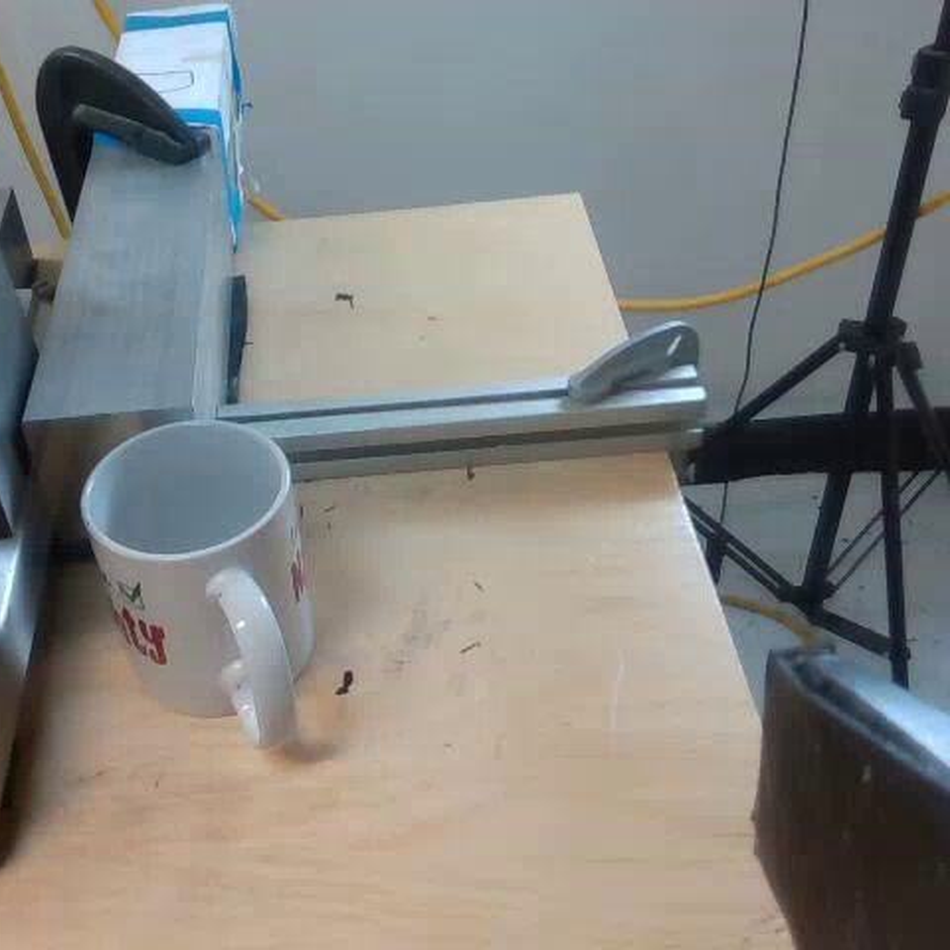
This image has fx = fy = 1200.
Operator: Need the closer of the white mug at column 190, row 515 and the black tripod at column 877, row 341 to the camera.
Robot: white mug
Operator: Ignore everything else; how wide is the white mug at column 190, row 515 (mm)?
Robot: 75
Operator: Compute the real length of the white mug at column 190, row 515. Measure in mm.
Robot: 120
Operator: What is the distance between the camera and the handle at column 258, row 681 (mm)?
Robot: 436
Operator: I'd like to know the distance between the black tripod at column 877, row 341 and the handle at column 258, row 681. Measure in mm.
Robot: 975
